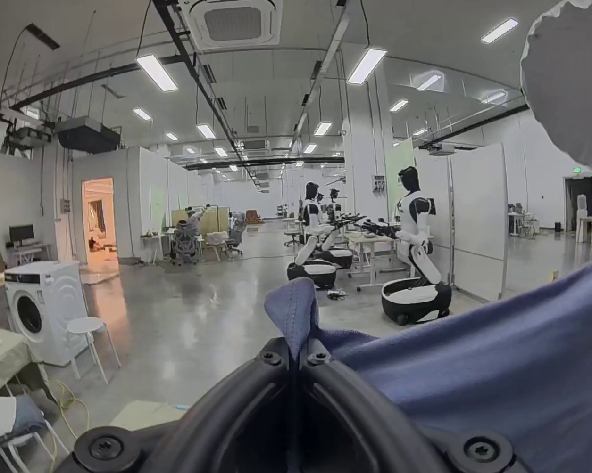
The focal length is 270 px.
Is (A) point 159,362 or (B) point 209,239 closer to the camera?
(A) point 159,362

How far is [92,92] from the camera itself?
17.447ft

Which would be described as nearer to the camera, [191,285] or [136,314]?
[136,314]

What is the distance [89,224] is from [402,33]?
9.786 m

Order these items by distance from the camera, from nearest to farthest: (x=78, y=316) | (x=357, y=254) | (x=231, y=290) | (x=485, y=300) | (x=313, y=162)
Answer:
(x=78, y=316) → (x=485, y=300) → (x=231, y=290) → (x=357, y=254) → (x=313, y=162)

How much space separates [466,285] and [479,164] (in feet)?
5.026

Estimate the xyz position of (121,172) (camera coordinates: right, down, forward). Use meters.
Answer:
(-4.664, -1.678, 6.042)

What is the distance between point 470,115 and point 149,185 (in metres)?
10.609

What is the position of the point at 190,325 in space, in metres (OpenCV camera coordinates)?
(-1.236, 1.059, 2.890)

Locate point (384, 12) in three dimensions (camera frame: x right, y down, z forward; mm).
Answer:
(1822, -4574, 4004)

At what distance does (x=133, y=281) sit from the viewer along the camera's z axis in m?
4.789

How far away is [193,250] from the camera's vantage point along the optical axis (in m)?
6.408

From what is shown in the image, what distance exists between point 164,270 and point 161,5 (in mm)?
5268

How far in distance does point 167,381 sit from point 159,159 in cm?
703.8

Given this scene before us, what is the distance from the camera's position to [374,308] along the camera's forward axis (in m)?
3.056

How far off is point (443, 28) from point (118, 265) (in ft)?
32.646

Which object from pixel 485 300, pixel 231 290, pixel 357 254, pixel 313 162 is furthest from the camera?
pixel 313 162

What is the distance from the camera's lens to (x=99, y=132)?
4.956 meters

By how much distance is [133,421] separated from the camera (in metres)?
0.736

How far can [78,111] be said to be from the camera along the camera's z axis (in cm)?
527.9

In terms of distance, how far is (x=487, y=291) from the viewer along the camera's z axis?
2.569 m

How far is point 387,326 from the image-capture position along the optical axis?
255.7 centimetres

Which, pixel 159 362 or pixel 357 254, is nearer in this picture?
pixel 159 362
